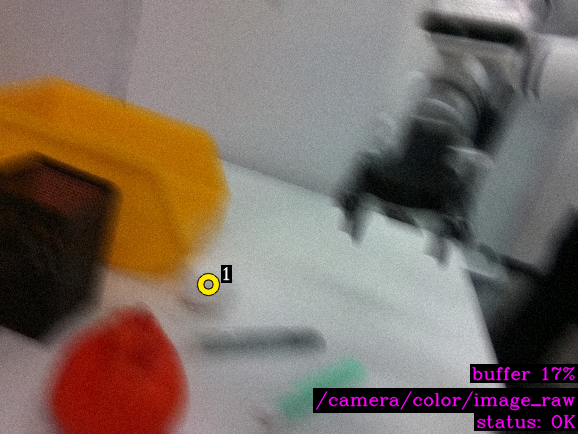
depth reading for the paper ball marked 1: 48.6 cm.
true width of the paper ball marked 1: 5.1 cm.
